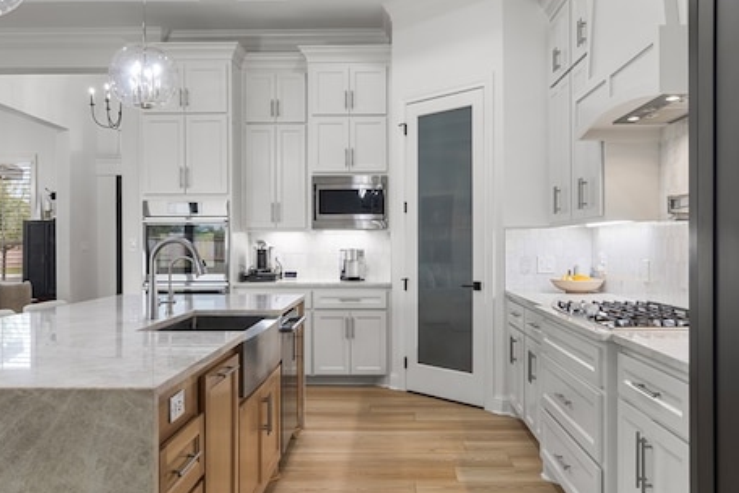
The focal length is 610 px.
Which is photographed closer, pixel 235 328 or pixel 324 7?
pixel 235 328

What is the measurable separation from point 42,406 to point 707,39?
173 cm

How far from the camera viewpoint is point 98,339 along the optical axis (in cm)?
224

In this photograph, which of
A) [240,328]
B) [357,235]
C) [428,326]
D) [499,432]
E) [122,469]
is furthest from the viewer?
[357,235]

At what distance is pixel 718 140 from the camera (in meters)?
1.16

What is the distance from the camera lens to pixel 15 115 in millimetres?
8995

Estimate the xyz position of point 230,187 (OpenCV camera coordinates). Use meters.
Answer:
(-1.23, -0.52, 5.38)

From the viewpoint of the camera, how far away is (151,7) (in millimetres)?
5206

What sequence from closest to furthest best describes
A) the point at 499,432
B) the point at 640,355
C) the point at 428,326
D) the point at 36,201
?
the point at 640,355 < the point at 499,432 < the point at 428,326 < the point at 36,201

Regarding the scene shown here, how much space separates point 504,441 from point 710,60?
10.2 feet

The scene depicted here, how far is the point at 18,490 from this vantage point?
5.05ft

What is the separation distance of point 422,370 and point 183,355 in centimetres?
332

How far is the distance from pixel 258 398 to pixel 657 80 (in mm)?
2102

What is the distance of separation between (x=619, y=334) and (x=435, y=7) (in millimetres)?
3526

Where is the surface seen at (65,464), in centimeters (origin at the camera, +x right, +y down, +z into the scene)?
(-76, 55, 154)

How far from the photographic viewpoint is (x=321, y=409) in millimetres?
4707

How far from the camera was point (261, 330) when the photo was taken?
2.70 meters

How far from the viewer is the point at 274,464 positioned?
10.2ft

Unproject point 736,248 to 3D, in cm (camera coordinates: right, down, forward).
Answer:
(66, 0, 108)

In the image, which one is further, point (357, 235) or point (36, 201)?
point (36, 201)

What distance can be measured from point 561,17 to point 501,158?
40.6 inches

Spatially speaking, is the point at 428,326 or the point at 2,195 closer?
the point at 428,326

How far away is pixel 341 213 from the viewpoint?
5502 millimetres
